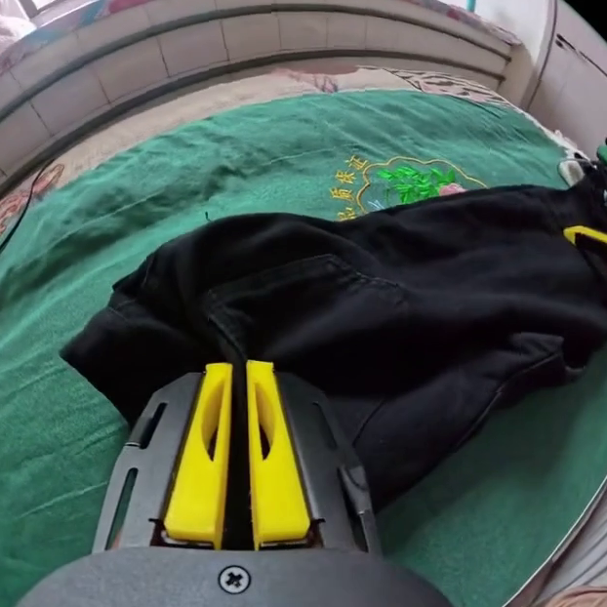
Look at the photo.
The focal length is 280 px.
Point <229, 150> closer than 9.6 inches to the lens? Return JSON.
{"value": false}
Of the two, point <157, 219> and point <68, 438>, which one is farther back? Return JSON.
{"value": "point <157, 219>"}
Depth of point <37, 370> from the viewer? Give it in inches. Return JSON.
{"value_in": 12}
